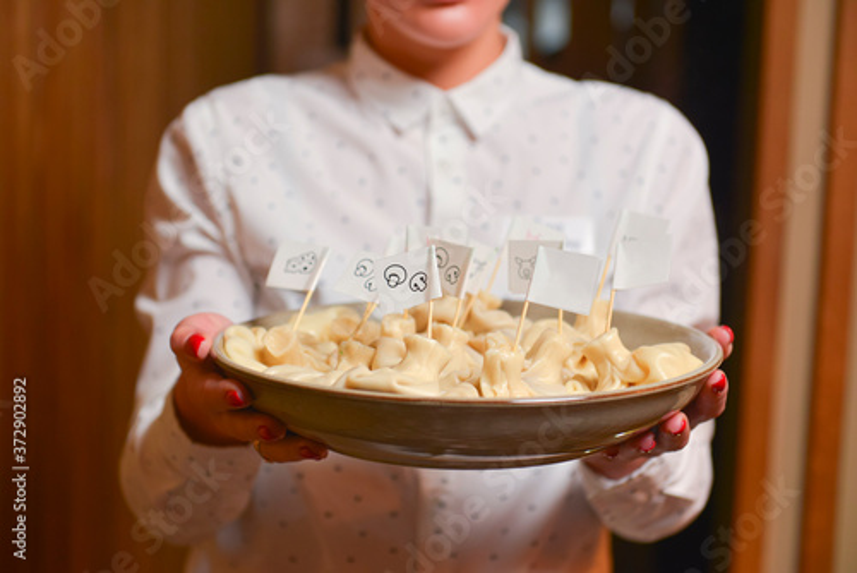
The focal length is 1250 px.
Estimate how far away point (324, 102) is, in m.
1.091
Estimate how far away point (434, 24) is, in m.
0.964
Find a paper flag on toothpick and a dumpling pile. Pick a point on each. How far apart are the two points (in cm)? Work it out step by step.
Paper flag on toothpick: pixel (564, 280), depth ≈ 77.4 cm
Dumpling pile: pixel (453, 352), depth ≈ 80.6 cm
Difference in the image plane ≈ 8.2 cm
Depth difference = 80.6 - 77.4 = 3.2 cm
Distance = sqrt(difference in the image plane^2 + depth difference^2) = sqrt(8.2^2 + 3.2^2) = 8.8 cm
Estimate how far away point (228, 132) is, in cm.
106.1
